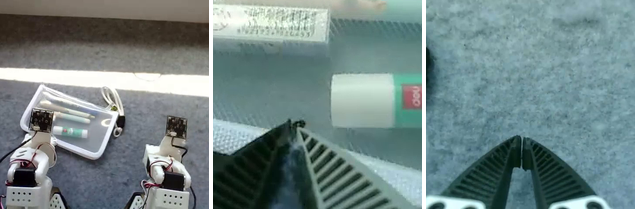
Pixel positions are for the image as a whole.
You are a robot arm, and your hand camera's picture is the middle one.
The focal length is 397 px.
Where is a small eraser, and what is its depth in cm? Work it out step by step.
Position in the image: (254, 25)
Endpoints: (251, 52), (253, 6)
Size in the image = sqrt((253 - 251)^2 + (52 - 6)^2) = 46 px
Actual size ≈ 1.9 cm
Distance = focal length * actual size / size in the image = 397 * 1.9 / 46 = 16.4 cm
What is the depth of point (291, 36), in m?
0.15
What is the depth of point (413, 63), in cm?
15.7
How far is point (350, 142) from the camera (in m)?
0.15
